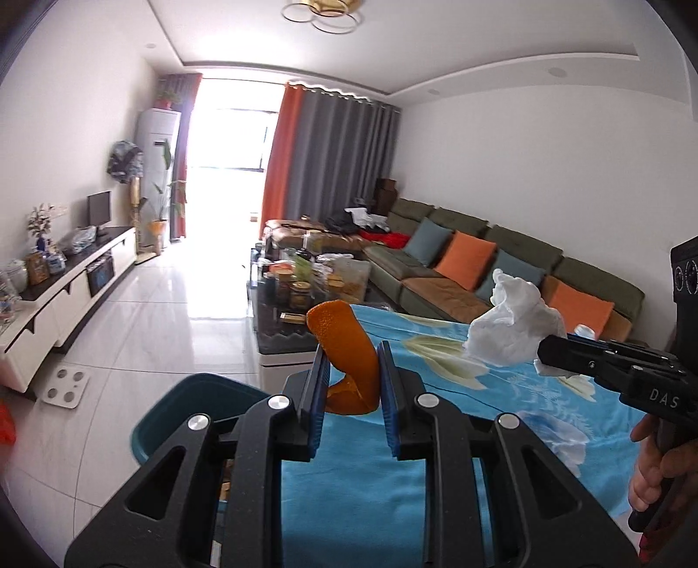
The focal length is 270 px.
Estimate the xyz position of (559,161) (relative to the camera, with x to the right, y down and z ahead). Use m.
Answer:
(1.729, -1.007, 1.573)

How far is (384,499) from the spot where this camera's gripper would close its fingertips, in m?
0.18

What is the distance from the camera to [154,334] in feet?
4.50

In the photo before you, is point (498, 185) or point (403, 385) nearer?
point (403, 385)

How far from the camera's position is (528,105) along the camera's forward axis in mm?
1742

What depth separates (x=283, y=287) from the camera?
1.21 meters

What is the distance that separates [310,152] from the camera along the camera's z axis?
3.53m

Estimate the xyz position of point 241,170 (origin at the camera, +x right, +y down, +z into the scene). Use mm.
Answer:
(-1622, -1631, 3445)

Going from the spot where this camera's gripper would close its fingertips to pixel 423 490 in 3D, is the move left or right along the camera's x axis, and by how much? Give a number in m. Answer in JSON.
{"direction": "right", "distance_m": 0.071}

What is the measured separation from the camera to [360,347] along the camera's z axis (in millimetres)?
125

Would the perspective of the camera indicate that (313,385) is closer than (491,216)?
Yes

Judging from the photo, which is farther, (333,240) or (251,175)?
(251,175)

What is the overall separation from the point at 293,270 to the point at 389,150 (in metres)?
3.42

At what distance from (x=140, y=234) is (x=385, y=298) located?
2.87 m

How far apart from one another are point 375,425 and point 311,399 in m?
0.23

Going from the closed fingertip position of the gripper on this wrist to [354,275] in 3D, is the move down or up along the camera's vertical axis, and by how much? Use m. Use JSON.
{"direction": "up", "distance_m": 0.069}

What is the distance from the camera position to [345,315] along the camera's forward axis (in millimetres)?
135

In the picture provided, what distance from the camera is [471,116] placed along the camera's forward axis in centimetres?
245.5

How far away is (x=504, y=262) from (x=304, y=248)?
4.894 feet

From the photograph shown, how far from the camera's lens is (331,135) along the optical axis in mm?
3544

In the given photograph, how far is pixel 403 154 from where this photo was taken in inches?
146.31

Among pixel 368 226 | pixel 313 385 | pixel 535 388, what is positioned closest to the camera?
pixel 313 385

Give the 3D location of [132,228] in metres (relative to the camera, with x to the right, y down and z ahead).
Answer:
(-2.280, -0.553, 2.050)

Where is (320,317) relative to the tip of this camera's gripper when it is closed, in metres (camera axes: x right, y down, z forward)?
(-0.016, -0.017, 0.004)

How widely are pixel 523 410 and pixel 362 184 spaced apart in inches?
159.36

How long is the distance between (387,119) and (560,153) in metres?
2.90

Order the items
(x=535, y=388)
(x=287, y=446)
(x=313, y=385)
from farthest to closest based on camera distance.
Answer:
1. (x=535, y=388)
2. (x=313, y=385)
3. (x=287, y=446)
